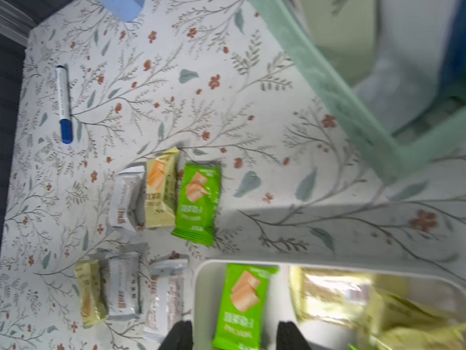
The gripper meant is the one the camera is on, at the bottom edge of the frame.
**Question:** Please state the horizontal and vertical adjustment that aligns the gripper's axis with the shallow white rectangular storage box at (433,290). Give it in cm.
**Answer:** right 14.2 cm, then down 5.0 cm

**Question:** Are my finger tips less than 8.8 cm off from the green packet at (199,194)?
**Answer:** no

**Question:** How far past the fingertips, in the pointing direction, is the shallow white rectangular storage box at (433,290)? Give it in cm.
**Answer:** roughly 6.8 cm

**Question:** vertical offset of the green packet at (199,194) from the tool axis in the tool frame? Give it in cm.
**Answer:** down 3.4 cm

